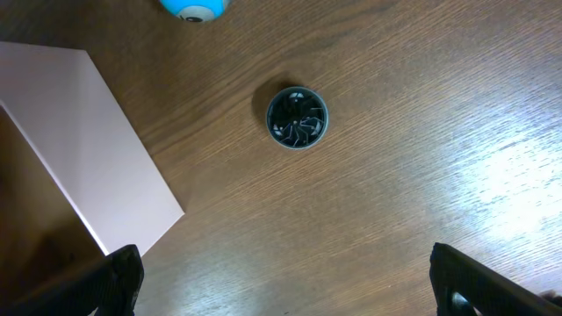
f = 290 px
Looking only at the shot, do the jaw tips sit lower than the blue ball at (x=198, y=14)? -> yes
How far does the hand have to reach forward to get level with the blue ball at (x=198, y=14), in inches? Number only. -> 6
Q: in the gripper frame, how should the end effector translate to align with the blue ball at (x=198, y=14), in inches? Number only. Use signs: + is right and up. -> (-2, 3)
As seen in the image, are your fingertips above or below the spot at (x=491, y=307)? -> above
